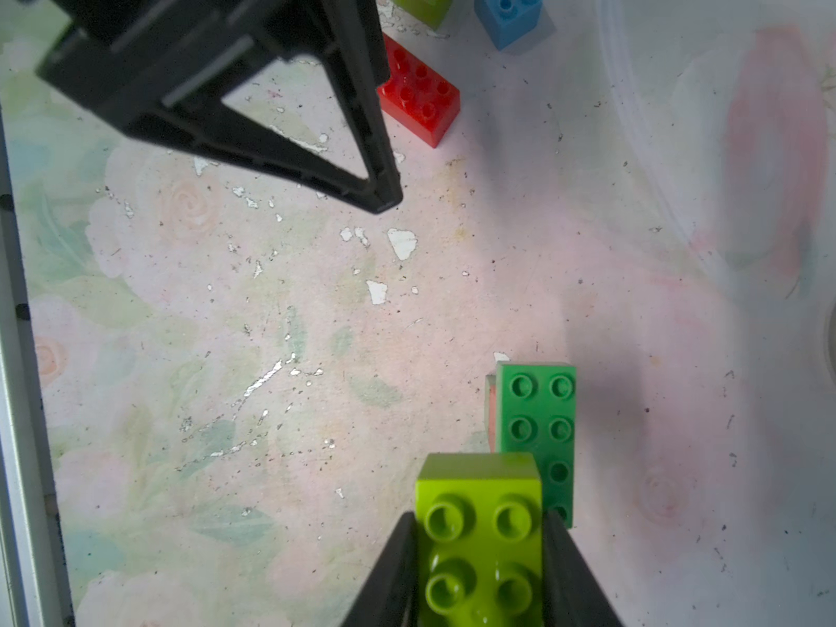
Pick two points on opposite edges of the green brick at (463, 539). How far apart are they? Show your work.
Real span ≈ 2.9 cm
Edges: (417, 540), (541, 539)
Span in the image = √((541 − 417)² + (540 − 539)²) = 124 px
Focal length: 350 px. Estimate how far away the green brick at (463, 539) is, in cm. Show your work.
Distance = focal length × real span / span in the image = 350 × 2.9 / 124 = 8.2 cm
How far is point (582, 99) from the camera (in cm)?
24.8
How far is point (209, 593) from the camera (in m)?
0.23
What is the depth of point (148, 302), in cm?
23.4
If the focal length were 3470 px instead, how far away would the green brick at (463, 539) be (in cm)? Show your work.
Distance = focal length × real span / span in the image = 3470 × 2.9 / 124 = 81.2 cm
